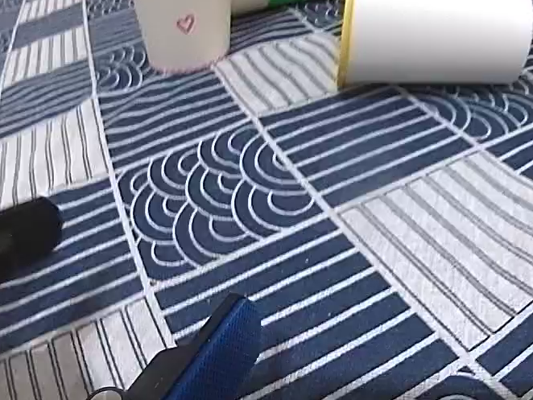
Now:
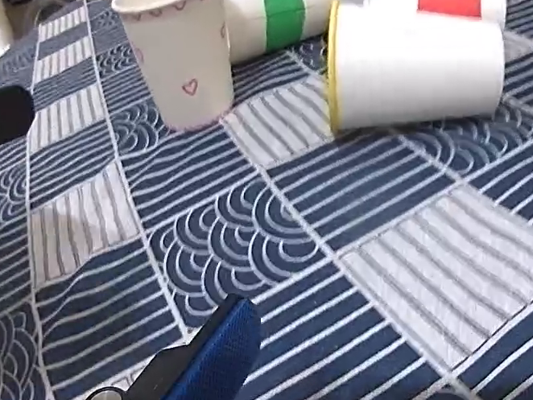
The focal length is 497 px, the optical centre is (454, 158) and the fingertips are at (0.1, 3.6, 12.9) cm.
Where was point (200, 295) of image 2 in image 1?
[169, 244]
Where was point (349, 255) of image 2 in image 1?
[350, 213]
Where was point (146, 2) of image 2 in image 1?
out of view
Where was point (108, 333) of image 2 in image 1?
[59, 278]
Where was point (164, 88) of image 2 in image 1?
[157, 22]
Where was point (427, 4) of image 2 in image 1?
out of view
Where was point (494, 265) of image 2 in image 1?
[518, 236]
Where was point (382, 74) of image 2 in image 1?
[400, 24]
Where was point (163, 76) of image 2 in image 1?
[158, 9]
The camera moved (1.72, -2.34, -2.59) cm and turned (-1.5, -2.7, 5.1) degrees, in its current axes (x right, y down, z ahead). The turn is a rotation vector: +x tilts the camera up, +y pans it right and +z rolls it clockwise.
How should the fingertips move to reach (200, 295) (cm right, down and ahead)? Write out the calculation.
Same point in image 1: (169, 244)
Lens distortion: too large to triangulate
Depth ≈ 18.9 cm
Right of the camera ≈ -11.0 cm
Down from the camera ≈ 5.9 cm
From the fingertips = (right, down, depth) − fingertips = (-11.0, 5.9, 18.9) − (0.1, 3.6, 12.9) = (-11.1, 2.3, 6.0) cm
Between the fingers? no
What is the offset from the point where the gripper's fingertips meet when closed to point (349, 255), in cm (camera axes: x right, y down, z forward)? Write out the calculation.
Same point in image 1: (350, 213)
Lens distortion: small
Without the rotation = (350, 213) rotated by (1.5, 2.7, -5.1) degrees = (379, 207)
Disparity in y = 207 − 255 = -48 px
Pixels from centre = 207 − 158 = 49 px
Depth = (focal length × move down − pixels from centre × move ahead) ÷ disparity = (497 × (-2.34) − 49 × (-2.59)) ÷ (-48) = (-1162.98 − (-126.91)) ÷ (-48) = -1036.07 ÷ (-48) = 21.6 cm
Right of the camera ≈ -4.7 cm
Down from the camera ≈ 4.3 cm
From the fingertips = (right, down, depth) − fingertips = (-4.7, 4.3, 21.6) − (0.1, 3.6, 12.9) = (-4.8, 0.7, 8.7) cm
Between the fingers? no
